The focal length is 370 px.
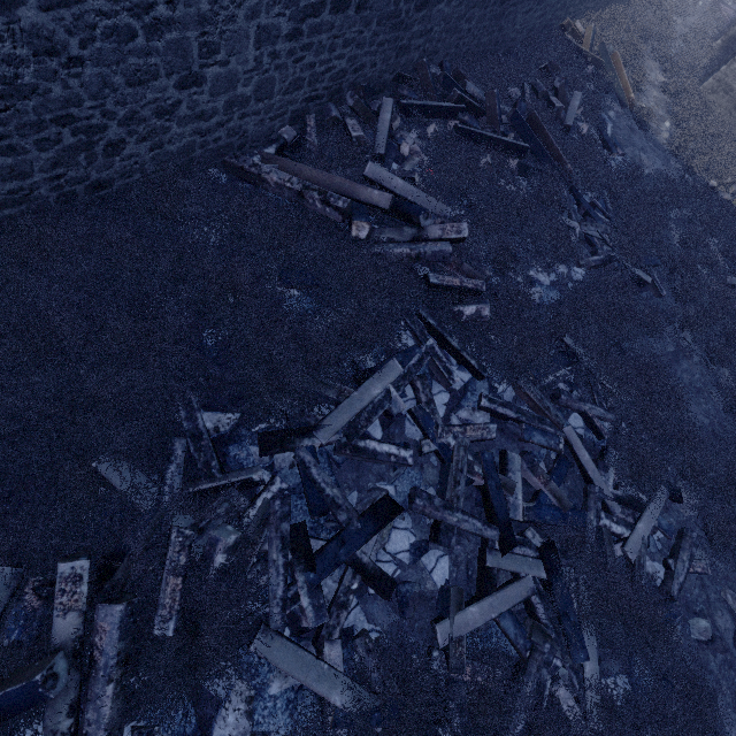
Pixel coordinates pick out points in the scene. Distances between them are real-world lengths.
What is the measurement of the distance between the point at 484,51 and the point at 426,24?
349 cm

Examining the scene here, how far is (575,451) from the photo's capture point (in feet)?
17.1

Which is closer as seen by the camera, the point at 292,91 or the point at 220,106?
the point at 220,106

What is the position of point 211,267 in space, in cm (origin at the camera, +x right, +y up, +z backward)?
(-176, 113, -414)

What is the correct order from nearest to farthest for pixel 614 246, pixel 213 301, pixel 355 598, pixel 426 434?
pixel 355 598
pixel 213 301
pixel 426 434
pixel 614 246

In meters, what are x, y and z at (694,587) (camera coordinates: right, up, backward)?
(4.67, -3.14, -5.27)

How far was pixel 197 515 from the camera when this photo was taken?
3.21 metres

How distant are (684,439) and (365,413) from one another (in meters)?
5.54

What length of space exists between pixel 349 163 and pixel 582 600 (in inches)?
258

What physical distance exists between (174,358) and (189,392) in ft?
1.19

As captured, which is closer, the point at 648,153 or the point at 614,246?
the point at 614,246

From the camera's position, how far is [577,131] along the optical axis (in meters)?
9.25

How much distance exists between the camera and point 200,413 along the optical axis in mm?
3613

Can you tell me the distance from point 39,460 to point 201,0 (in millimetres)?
4154

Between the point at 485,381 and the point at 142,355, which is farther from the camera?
the point at 485,381

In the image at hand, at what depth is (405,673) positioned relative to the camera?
11.2 ft

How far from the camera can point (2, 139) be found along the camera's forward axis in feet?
9.58

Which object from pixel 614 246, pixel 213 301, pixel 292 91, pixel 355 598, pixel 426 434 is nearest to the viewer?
pixel 355 598

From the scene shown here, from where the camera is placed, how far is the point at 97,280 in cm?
365

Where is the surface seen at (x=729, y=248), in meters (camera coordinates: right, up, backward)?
(9.40, 3.09, -9.56)

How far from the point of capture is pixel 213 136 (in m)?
4.46

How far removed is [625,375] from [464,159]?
15.3 feet

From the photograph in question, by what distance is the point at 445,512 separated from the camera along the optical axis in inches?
161
